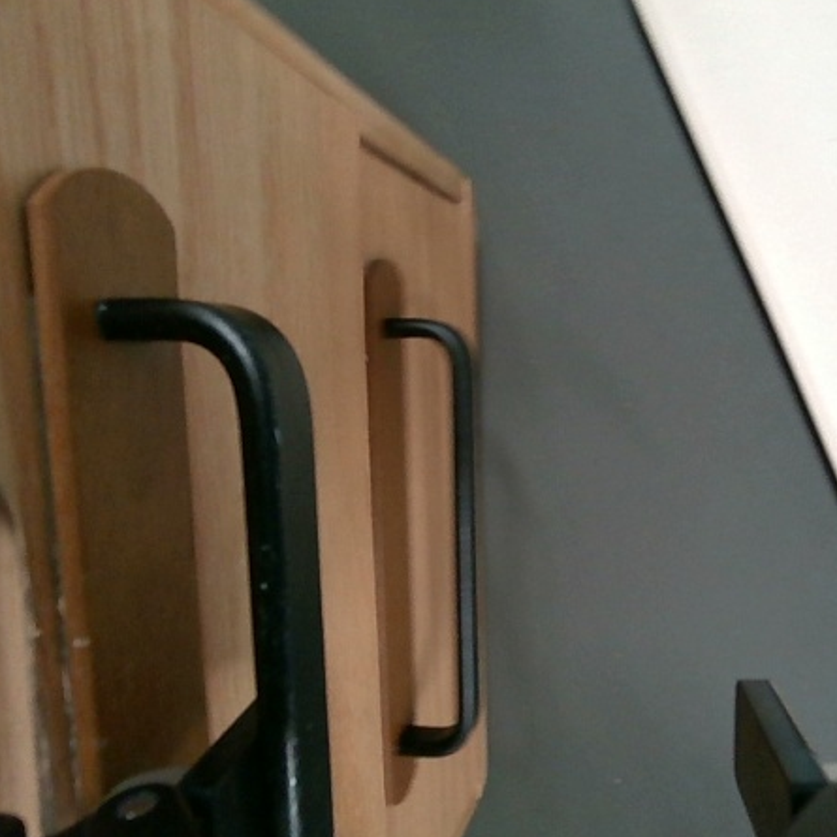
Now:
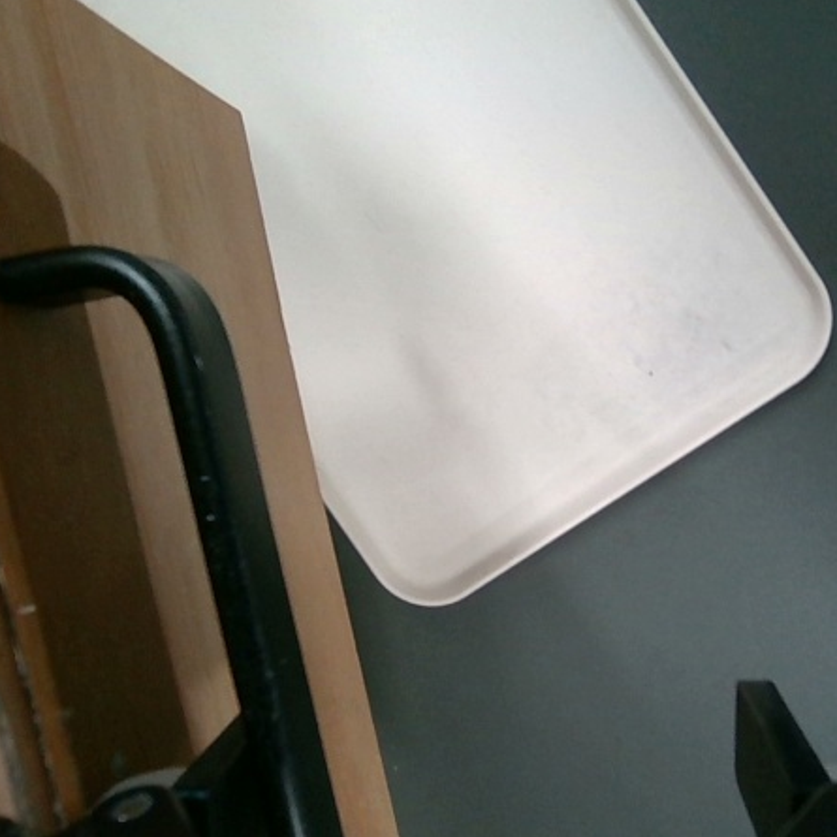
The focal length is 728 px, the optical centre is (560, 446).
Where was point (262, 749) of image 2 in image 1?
on the gripper
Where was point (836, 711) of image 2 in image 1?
out of view
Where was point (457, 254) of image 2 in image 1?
out of view
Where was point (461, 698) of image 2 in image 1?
out of view
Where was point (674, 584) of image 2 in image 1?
out of view
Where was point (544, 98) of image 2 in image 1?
out of view
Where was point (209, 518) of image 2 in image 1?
on the gripper
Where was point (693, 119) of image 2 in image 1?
out of view
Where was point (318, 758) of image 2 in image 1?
on the gripper
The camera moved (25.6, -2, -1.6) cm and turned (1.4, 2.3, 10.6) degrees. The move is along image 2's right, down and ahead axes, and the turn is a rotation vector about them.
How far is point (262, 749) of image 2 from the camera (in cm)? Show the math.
Same point in image 1: it moves with the camera, so can't triangulate
Depth ≈ 11.7 cm
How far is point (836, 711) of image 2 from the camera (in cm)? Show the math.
Same point in image 1: out of view, so can't triangulate
Depth ≈ 37.7 cm
